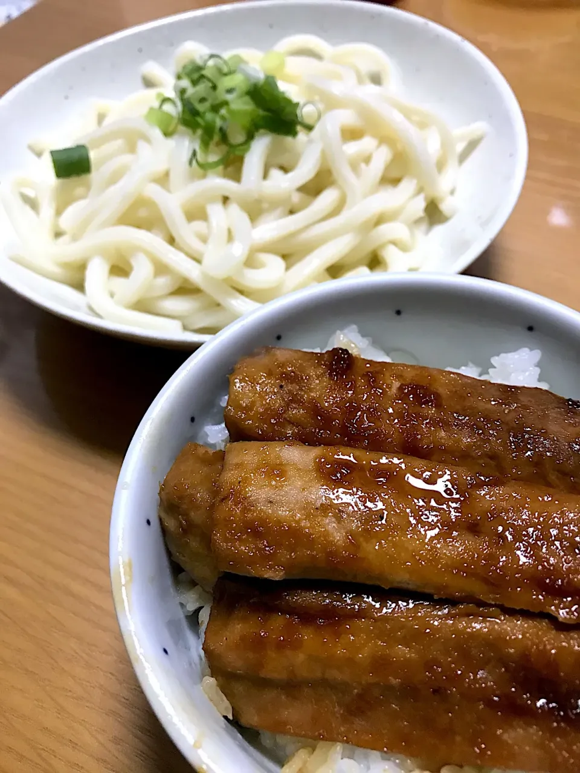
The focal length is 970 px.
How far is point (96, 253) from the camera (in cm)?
32.0
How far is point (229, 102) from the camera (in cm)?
33.5
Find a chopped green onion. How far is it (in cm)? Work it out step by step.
Location: (227, 107)
Edge pixels: (145, 116), (319, 111)
Size in the image = √((319 − 145)² + (116 − 111)²) = 174 px
Actual size ≈ 6.0 cm
Distance from the camera = focal length × actual size / size in the image = 970 × 6.0 / 174 = 33.4 cm
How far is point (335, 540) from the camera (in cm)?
18.8
